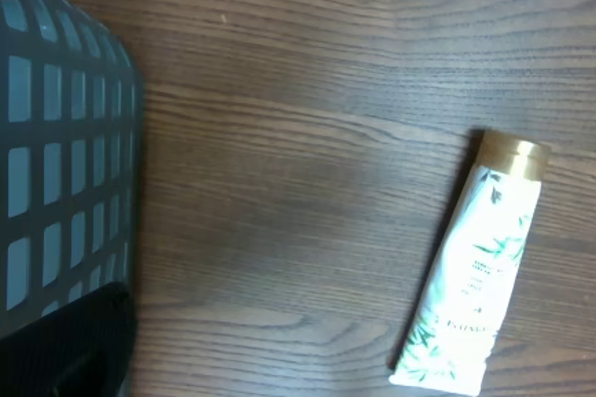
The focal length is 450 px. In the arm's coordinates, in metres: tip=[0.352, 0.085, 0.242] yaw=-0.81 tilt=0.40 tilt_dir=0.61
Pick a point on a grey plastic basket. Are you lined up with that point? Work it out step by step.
Grey plastic basket: pixel (35, 88)
Spot straight below the gripper: (342, 176)
Error right in the image ≈ -0.127 m
Error up in the image ≈ 0.053 m
Image right, in the arm's axes = (cos(yaw), sin(yaw)) = (cos(-0.81), sin(-0.81)) = (0.689, -0.724)
Image up, in the arm's axes = (-sin(yaw), cos(yaw)) = (0.724, 0.689)
Move = error right * image right + error up * image up = -0.127 * (0.689, -0.724) + 0.053 * (0.724, 0.689) = (-0.049, 0.128) m
Target = tip + move = (0.352, 0.085) + (-0.049, 0.128) = (0.303, 0.213) m
Distance to move = sqrt((-0.049)^2 + 0.128^2) = 0.137 m
Lined up (within 0.02 m)? 0.137 >= 0.02, so no
